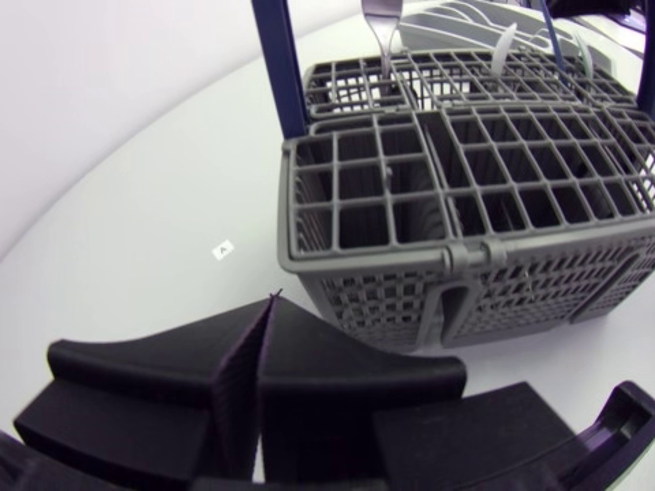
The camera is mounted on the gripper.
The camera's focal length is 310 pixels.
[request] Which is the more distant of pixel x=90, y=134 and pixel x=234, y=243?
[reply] As for pixel x=90, y=134 and pixel x=234, y=243, the farther away is pixel x=90, y=134.
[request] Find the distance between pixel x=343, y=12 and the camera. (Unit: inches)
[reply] The camera is separated from pixel x=343, y=12 by 23.6 in.
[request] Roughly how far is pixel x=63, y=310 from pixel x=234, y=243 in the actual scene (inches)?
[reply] Pixel x=234, y=243 lies at a distance from pixel x=63, y=310 of about 9.0 in.
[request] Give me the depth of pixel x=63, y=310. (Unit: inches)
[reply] The image puts pixel x=63, y=310 at a depth of 9.9 in.
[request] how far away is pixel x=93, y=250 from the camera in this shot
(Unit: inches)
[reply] The camera is separated from pixel x=93, y=250 by 11.7 in.
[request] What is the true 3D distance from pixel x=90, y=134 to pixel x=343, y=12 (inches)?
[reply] Pixel x=90, y=134 and pixel x=343, y=12 sit about 24.8 in from each other.
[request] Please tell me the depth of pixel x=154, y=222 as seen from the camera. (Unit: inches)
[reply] The image puts pixel x=154, y=222 at a depth of 11.7 in.
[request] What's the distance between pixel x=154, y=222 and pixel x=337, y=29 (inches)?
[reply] The actual distance between pixel x=154, y=222 and pixel x=337, y=29 is close to 21.4 in.
